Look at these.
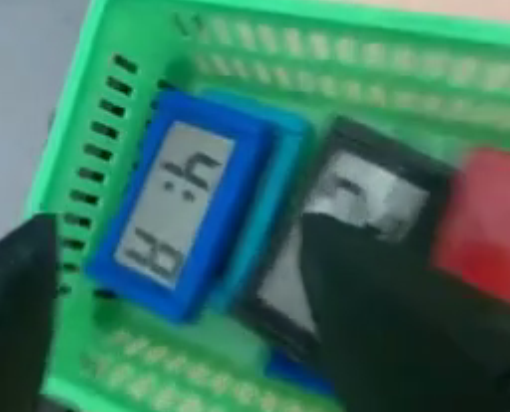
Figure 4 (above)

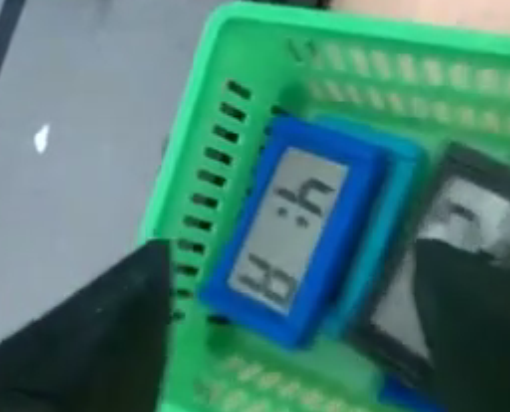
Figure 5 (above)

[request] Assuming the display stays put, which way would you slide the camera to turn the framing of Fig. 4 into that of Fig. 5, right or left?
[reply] left
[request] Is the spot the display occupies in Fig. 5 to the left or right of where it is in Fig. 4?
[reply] right
